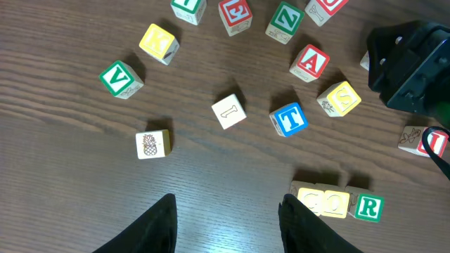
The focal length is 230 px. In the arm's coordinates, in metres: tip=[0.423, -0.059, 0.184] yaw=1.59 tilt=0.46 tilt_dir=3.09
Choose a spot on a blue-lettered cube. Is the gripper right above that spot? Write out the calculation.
Blue-lettered cube: at (288, 118)
Where the gripper would land: (219, 153)
Offset right in the image ≈ 0.076 m
Offset up in the image ≈ 0.044 m
Image right, in the arm's axes = (cos(yaw), sin(yaw)) = (cos(1.59), sin(1.59)) = (-0.019, 1.000)
Image up, in the arm's axes = (-sin(yaw), cos(yaw)) = (-1.000, -0.019)
Move = offset right × image right + offset up × image up = 0.076 × (-0.019, 1.000) + 0.044 × (-1.000, -0.019) = (-0.045, 0.075) m
New position = tip + move = (0.423, -0.059) + (-0.045, 0.075) = (0.378, 0.016) m
Length of the move = √((-0.045)² + 0.075²) = 0.087 m
Lined up (within 0.02 m)? 0.087 ≥ 0.02, so no
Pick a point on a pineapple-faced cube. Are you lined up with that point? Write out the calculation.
Pineapple-faced cube: at (152, 140)
Where the gripper would land: (219, 153)
Offset right in the image ≈ -0.077 m
Offset up in the image ≈ 0.016 m
Image right, in the arm's axes = (cos(yaw), sin(yaw)) = (cos(1.59), sin(1.59)) = (-0.019, 1.000)
Image up, in the arm's axes = (-sin(yaw), cos(yaw)) = (-1.000, -0.019)
Move = offset right × image right + offset up × image up = -0.077 × (-0.019, 1.000) + 0.016 × (-1.000, -0.019) = (-0.015, -0.077) m
New position = tip + move = (0.423, -0.059) + (-0.015, -0.077) = (0.408, -0.136) m
Length of the move = √((-0.015)² + (-0.077)²) = 0.078 m
Lined up (within 0.02 m)? 0.078 ≥ 0.02, so no
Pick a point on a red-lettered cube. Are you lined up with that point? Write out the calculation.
Red-lettered cube: at (311, 60)
Where the gripper would land: (219, 153)
Offset right in the image ≈ 0.101 m
Offset up in the image ≈ 0.108 m
Image right, in the arm's axes = (cos(yaw), sin(yaw)) = (cos(1.59), sin(1.59)) = (-0.019, 1.000)
Image up, in the arm's axes = (-sin(yaw), cos(yaw)) = (-1.000, -0.019)
Move = offset right × image right + offset up × image up = 0.101 × (-0.019, 1.000) + 0.108 × (-1.000, -0.019) = (-0.110, 0.099) m
New position = tip + move = (0.423, -0.059) + (-0.110, 0.099) = (0.313, 0.040) m
Length of the move = √((-0.110)² + 0.099²) = 0.148 m
Lined up (within 0.02 m)? 0.148 ≥ 0.02, so no
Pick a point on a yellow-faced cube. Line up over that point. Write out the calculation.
Yellow-faced cube: at (339, 99)
Where the gripper would land: (219, 153)
Offset right in the image ≈ 0.133 m
Offset up in the image ≈ 0.065 m
Image right, in the arm's axes = (cos(yaw), sin(yaw)) = (cos(1.59), sin(1.59)) = (-0.019, 1.000)
Image up, in the arm's axes = (-sin(yaw), cos(yaw)) = (-1.000, -0.019)
Move = offset right × image right + offset up × image up = 0.133 × (-0.019, 1.000) + 0.065 × (-1.000, -0.019) = (-0.068, 0.132) m
New position = tip + move = (0.423, -0.059) + (-0.068, 0.132) = (0.355, 0.073) m
Length of the move = √((-0.068)² + 0.132²) = 0.148 m
Already lined up (within 0.02 m)? 0.148 ≥ 0.02, so no
